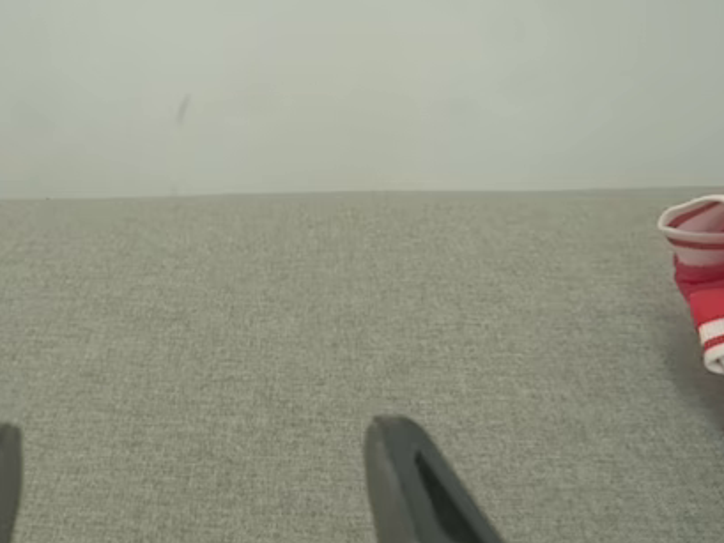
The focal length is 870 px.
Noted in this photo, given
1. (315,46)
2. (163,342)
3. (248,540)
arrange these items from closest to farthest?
1. (248,540)
2. (163,342)
3. (315,46)

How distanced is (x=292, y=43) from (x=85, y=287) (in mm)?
278

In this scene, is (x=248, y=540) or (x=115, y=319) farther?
(x=115, y=319)

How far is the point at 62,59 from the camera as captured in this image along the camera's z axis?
55.5cm

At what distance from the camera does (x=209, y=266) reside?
1.117ft

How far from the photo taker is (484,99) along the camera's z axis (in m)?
0.569

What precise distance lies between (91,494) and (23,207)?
21.2cm

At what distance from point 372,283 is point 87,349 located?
10.8 centimetres

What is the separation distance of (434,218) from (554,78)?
0.215 meters

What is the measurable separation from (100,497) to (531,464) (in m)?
0.116

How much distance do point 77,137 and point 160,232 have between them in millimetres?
240

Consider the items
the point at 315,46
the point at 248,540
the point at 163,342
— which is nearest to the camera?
the point at 248,540

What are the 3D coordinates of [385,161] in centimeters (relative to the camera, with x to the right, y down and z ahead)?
(1.2, -6.8, 58.4)

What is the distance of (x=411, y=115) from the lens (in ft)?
1.878

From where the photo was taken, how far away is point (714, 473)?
24.0 centimetres

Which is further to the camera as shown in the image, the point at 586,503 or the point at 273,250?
the point at 273,250

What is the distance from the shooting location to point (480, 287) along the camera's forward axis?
0.331m

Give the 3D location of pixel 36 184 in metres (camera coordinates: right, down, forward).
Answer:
(-0.223, -0.061, 0.587)

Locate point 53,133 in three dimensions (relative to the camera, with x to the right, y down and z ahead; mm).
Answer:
(-203, -92, 573)

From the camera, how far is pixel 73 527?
207 millimetres

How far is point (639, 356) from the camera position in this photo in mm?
290

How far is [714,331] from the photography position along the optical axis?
25.5 cm
